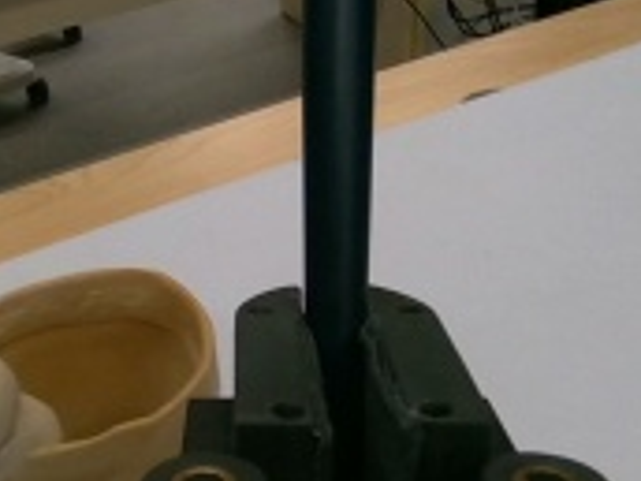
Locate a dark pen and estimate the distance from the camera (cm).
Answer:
(340,87), 8.5 cm

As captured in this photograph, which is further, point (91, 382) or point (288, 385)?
point (91, 382)

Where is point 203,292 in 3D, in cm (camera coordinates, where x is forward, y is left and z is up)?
(34.0, 5.0, -2.2)

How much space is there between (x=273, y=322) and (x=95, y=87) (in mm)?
1914

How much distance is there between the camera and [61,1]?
133.1 centimetres

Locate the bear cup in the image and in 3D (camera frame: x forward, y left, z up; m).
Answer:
[80, 404], at (0.241, 0.074, -0.050)

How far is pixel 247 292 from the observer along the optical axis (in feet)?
1.111

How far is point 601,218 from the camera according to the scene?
1.219 ft

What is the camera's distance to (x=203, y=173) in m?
0.455

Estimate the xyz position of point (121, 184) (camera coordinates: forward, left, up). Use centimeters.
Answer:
(45.2, 11.3, 3.1)

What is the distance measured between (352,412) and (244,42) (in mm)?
2041

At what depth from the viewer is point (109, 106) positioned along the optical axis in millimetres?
1807

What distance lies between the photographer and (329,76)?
0.085 metres

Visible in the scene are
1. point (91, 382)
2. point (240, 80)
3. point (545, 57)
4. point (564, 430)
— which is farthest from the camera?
point (240, 80)

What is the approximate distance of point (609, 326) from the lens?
0.316 metres

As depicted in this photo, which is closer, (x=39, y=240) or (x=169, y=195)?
(x=39, y=240)

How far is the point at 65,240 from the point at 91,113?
4.783 feet

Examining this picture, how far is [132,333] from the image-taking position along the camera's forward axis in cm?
23.5

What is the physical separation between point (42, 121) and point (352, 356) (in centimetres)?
181.6
